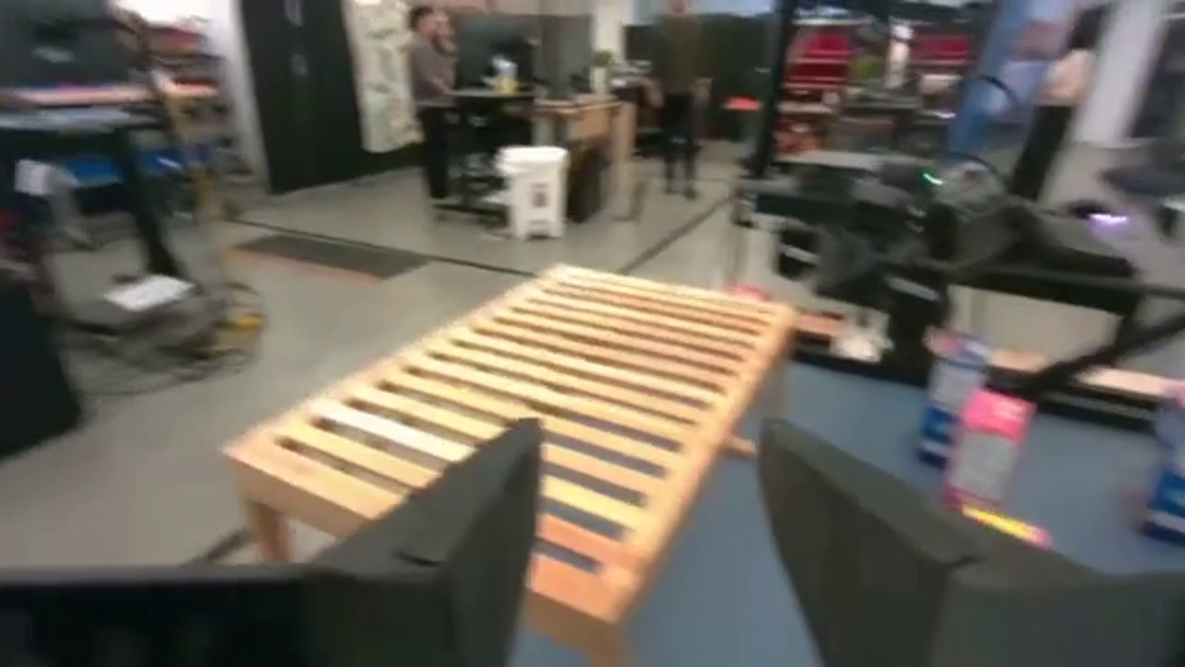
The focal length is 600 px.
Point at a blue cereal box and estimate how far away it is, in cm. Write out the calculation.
Location: (960, 369)
Endpoints: (946, 458), (964, 335)
Size in pixels = √((964 − 946)² + (458 − 335)²) = 124 px
True size ≈ 12.6 cm
Distance from the camera = focal length × true size ÷ size in pixels = 600 × 12.6 ÷ 124 = 61.0 cm
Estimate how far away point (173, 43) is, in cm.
414.0
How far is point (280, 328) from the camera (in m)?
3.014
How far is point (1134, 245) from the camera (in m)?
1.119
